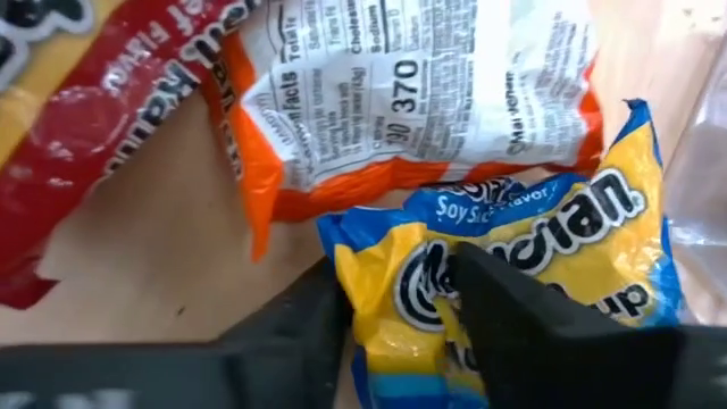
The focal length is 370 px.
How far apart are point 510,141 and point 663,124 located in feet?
0.374

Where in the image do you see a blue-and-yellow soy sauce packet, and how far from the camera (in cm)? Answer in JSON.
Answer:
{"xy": [579, 264], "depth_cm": 9.1}

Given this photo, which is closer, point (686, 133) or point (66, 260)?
point (66, 260)

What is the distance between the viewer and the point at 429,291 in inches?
3.54

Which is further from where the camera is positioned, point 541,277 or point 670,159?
point 670,159

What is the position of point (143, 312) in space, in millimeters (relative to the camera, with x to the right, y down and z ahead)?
(-54, 26, 90)

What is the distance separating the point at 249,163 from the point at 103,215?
0.132 feet

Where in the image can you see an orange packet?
(420,102)

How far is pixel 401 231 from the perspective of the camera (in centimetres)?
8.7

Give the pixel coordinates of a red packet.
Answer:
(102, 125)

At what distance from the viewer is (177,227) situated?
9.3 centimetres

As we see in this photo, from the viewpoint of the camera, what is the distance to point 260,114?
8.0cm

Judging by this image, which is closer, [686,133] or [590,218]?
[590,218]

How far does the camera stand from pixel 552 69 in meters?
0.091

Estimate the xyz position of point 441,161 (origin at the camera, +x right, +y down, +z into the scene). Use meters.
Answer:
(0.020, -0.011, 0.096)

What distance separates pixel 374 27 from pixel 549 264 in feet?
0.230

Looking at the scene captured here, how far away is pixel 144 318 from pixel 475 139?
0.093 metres

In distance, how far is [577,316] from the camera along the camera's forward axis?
0.064 meters

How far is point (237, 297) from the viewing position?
0.098m

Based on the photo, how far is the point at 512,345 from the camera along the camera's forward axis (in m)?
0.071
